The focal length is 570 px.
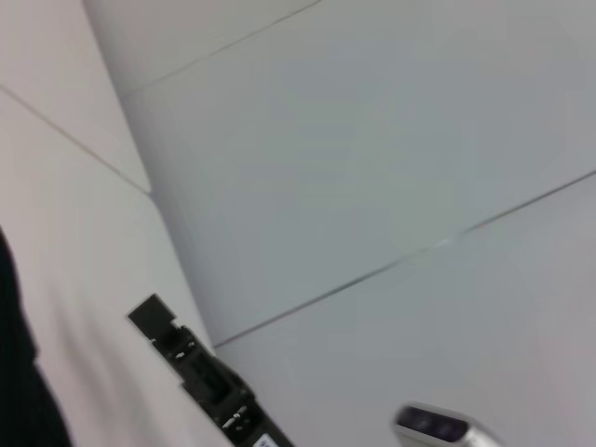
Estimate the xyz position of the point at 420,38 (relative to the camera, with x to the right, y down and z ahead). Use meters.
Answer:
(0.162, -0.238, 0.720)

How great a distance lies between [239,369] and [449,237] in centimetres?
30.1

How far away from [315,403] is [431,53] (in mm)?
455

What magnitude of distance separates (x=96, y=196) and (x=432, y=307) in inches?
15.71

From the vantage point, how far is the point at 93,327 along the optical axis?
0.394 metres

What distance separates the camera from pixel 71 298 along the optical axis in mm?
382

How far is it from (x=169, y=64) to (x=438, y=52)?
35.4cm

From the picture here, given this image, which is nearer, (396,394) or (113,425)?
(113,425)

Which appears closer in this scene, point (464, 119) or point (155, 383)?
point (155, 383)

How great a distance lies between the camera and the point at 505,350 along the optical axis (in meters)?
0.655

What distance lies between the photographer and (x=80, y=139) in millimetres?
537

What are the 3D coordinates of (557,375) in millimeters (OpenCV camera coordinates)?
(297, 166, 640)

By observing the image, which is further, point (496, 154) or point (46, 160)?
point (496, 154)

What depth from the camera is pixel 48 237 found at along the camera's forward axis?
38.9cm

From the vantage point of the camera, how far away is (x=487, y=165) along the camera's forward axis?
0.686 meters

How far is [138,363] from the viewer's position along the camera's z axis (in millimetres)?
439

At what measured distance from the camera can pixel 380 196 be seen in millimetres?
704

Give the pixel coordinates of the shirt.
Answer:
(14, 373)
